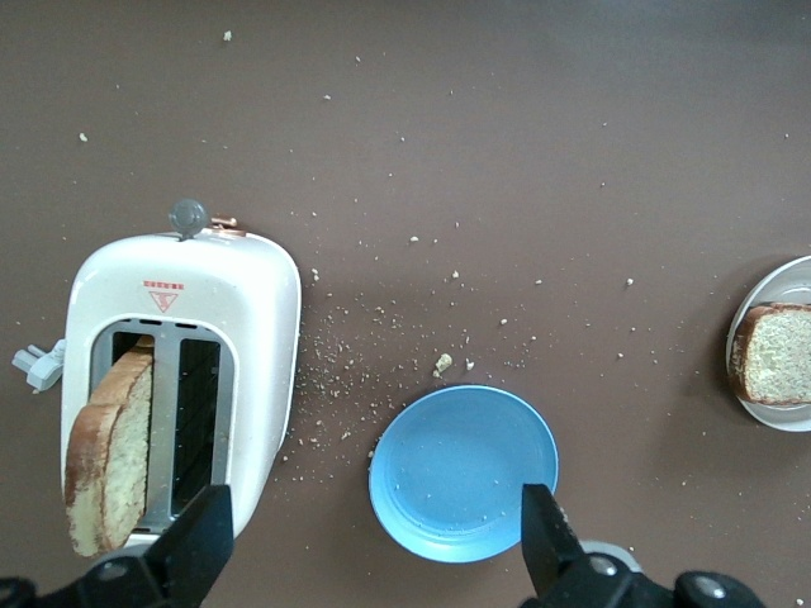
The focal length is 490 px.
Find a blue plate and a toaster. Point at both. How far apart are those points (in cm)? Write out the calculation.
Blue plate: at (464, 468), depth ≈ 52.2 cm
Toaster: at (240, 304), depth ≈ 31.1 cm
Gap in the image plane ≈ 23.9 cm
Depth gap = 52.2 - 31.1 = 21.1 cm
Distance = √(gap in the image plane² + depth gap²) = √(23.9² + 21.1²) = 31.9 cm
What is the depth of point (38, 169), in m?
0.429
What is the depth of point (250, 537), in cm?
51.4
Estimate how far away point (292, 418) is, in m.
0.497
